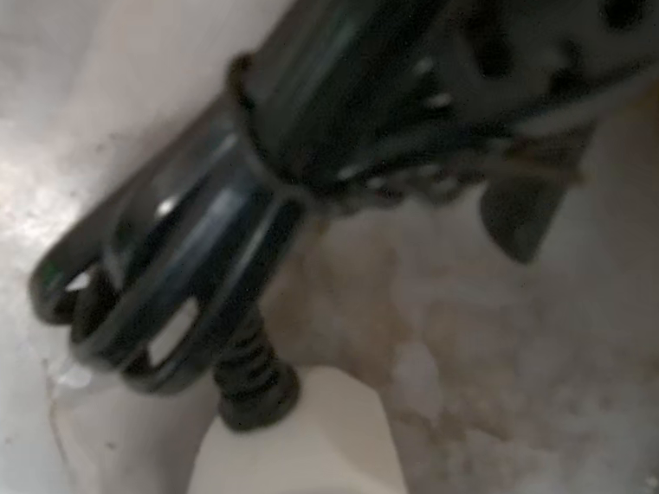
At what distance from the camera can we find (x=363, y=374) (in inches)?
3.71

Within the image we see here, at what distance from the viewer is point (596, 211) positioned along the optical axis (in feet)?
0.29

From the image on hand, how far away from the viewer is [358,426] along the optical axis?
3.18 inches

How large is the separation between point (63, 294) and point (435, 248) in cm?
5.2

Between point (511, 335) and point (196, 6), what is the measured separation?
65mm

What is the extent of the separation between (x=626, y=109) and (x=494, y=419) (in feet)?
0.15

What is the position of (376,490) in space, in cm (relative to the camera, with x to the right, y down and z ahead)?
(0.5, 2.8, 7.3)

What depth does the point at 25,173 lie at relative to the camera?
0.08 m

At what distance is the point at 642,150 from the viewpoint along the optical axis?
8.7cm

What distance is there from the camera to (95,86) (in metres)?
0.07

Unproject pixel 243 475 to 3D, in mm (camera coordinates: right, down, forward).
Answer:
(-11, 26, 72)

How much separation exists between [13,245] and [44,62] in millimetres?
26

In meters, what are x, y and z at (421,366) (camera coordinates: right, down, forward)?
(0.013, 0.017, 0.095)

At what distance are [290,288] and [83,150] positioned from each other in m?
0.04

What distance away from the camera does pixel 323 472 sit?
2.82 inches

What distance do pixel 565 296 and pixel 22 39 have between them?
8.5cm

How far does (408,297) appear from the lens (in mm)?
91

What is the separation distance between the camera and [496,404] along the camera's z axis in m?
0.10
